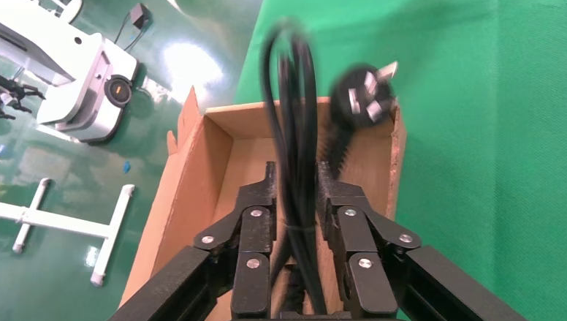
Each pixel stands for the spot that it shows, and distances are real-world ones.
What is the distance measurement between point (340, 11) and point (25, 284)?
8.470ft

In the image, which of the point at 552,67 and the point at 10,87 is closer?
the point at 552,67

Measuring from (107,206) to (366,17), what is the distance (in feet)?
6.309

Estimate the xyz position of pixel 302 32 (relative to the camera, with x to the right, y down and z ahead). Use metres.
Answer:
(0.022, -0.145, 0.364)

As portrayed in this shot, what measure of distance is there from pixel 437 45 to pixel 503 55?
0.051 metres

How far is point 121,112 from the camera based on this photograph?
2084 mm

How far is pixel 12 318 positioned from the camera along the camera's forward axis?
1.935 metres

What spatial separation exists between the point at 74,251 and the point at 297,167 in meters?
2.172

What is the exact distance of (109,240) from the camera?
162.4 cm

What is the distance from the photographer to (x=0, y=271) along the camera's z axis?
2.237m

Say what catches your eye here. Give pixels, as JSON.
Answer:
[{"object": "data cable", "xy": [297, 160]}]

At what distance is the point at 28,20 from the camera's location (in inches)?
65.36

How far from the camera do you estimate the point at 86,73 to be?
185.8 centimetres

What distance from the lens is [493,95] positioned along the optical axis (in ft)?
0.780

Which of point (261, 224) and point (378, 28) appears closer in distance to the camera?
point (261, 224)

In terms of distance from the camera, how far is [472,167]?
0.747 feet

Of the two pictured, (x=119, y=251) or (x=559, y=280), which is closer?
(x=559, y=280)

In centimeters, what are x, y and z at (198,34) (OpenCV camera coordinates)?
(-54.2, -80.2, 202.9)
